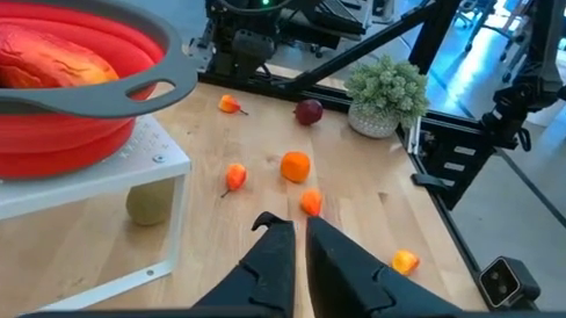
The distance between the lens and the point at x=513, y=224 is 222.2 centimetres.
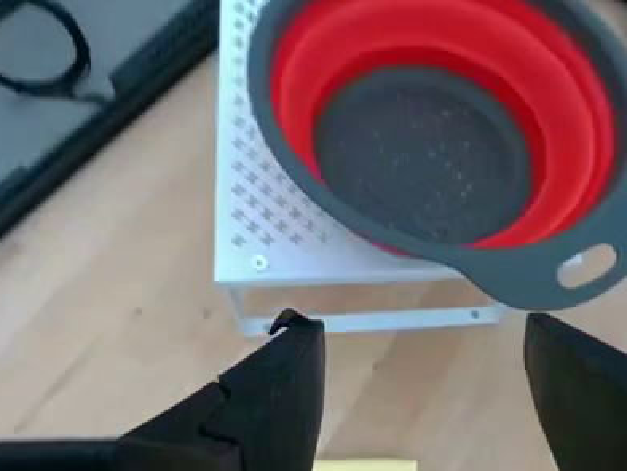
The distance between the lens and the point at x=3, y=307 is 41.4 centimetres.
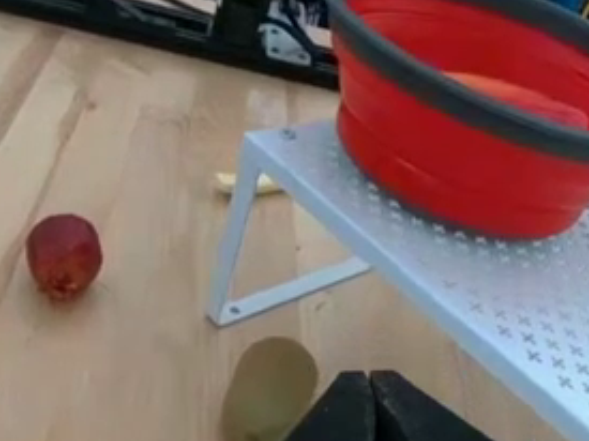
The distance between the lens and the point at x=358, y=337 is 47.2 centimetres.
